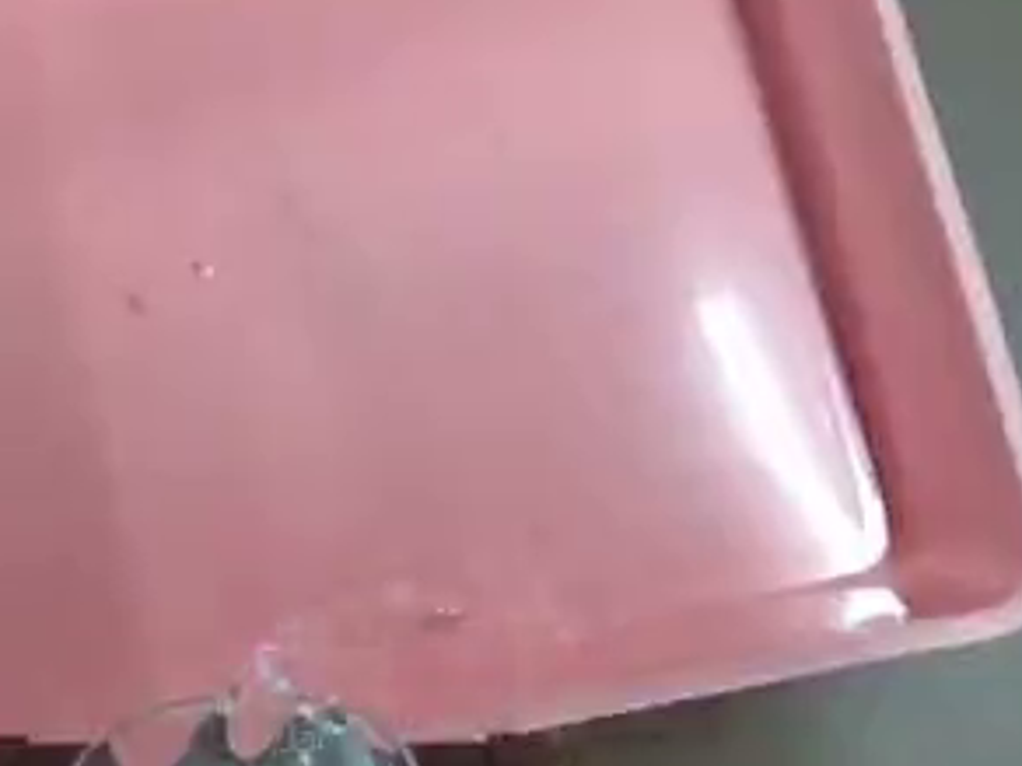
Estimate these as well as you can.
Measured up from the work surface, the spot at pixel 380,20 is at 0 mm.
